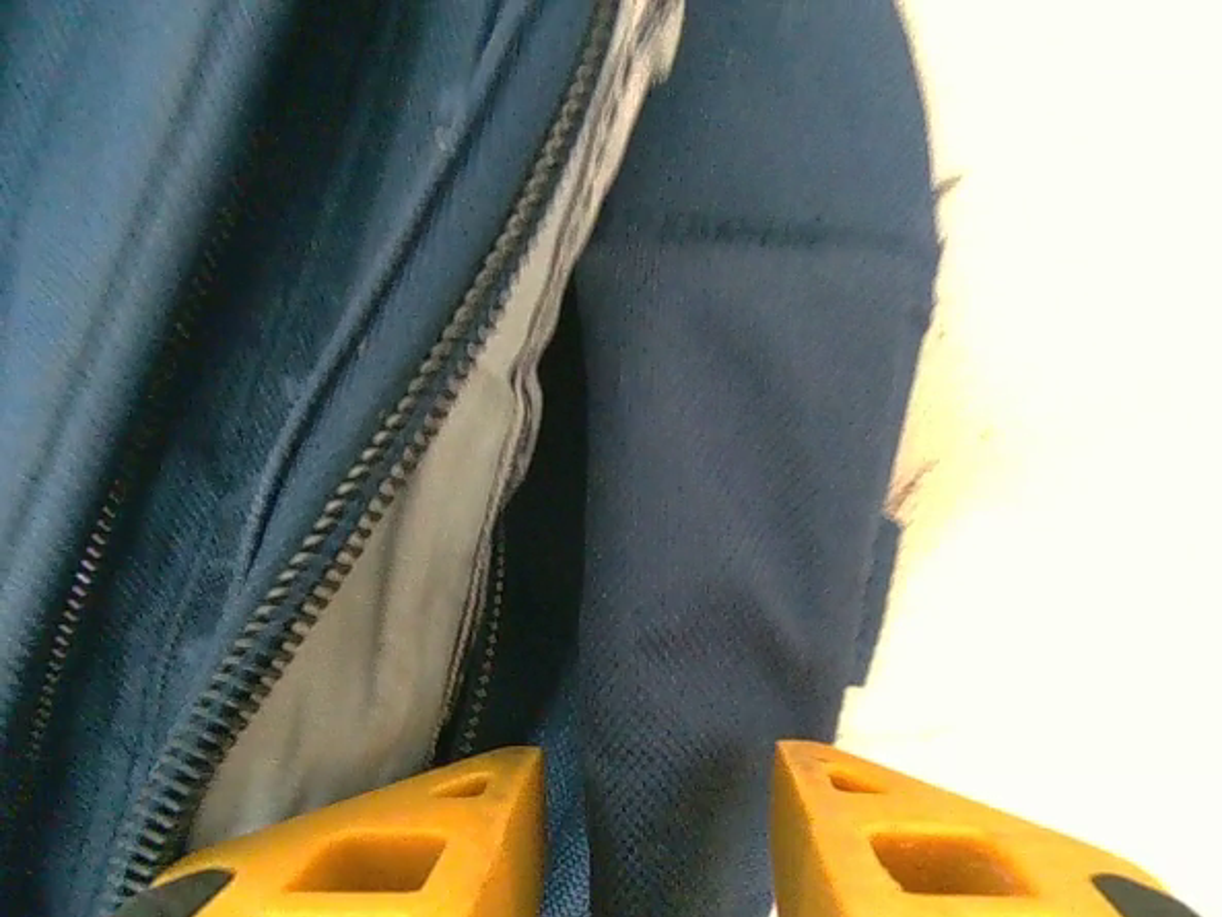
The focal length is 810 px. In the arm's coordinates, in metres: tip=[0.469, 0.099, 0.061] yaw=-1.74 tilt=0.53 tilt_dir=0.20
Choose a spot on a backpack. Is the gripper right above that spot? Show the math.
Backpack: at (720, 415)
Spot straight below the gripper: (660, 782)
Offset right in the picture ~ 0.005 m
Offset up in the picture ~ 0.044 m
Picture right, in the arm's axes = (cos(yaw), sin(yaw)) = (cos(-1.74), sin(-1.74)) = (-0.168, -0.986)
Picture up, in the arm's axes = (-sin(yaw), cos(yaw)) = (0.986, -0.168)
Move = offset right * picture right + offset up * picture up = 0.005 * (-0.168, -0.986) + 0.044 * (0.986, -0.168) = (0.043, -0.012) m
New position = tip + move = (0.469, 0.099) + (0.043, -0.012) = (0.512, 0.087) m
Length of the move = sqrt(0.043**2 + (-0.012)**2) = 0.045 m
Lined up (within 0.02 m)? 0.045 >= 0.02, so no
